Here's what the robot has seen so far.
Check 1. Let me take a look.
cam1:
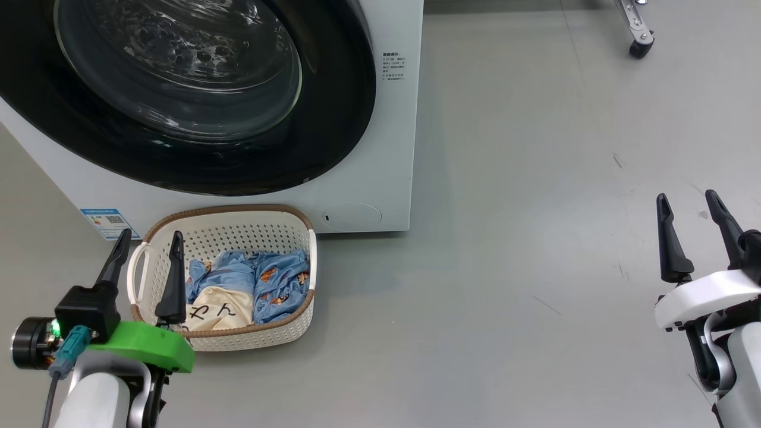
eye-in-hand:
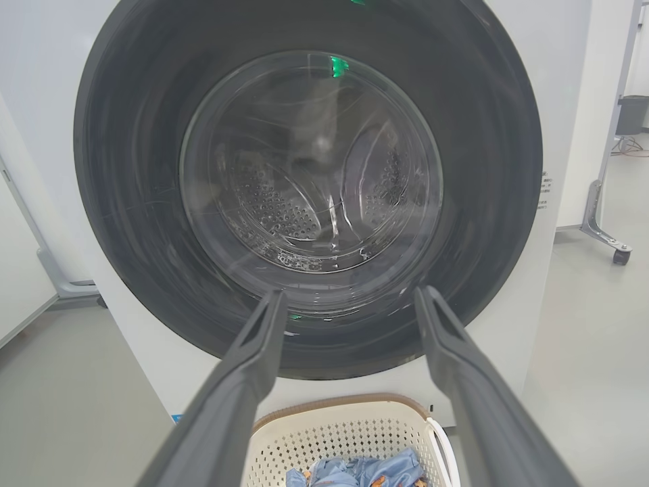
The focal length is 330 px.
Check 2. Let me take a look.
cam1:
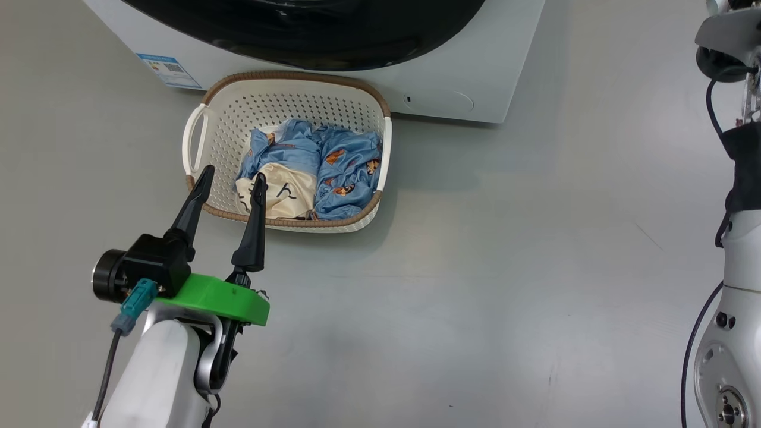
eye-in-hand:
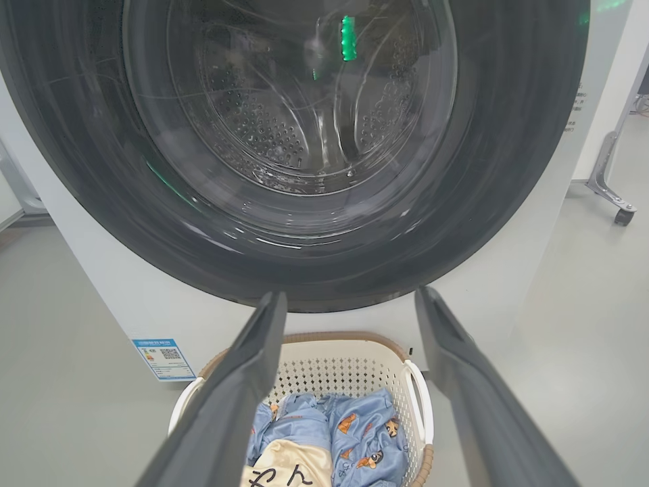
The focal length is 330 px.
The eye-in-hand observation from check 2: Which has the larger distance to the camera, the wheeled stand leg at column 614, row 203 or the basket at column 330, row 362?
The wheeled stand leg
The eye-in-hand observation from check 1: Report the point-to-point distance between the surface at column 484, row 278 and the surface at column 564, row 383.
47.8 cm
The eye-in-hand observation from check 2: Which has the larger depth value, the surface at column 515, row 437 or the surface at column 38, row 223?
The surface at column 38, row 223
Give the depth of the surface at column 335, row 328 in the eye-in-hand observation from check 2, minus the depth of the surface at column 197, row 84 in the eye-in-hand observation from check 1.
15.6 cm
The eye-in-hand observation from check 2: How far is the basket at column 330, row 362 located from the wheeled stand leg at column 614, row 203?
105.3 cm
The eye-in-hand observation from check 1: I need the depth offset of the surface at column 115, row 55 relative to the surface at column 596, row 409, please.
-27.5 cm
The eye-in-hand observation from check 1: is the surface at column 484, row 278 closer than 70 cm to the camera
Yes
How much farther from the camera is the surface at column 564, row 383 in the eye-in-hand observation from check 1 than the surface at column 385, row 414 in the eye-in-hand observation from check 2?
18.9 cm
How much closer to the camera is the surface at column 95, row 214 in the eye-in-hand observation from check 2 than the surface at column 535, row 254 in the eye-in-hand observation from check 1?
6.0 cm
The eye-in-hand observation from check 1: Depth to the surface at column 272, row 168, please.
42.5 cm
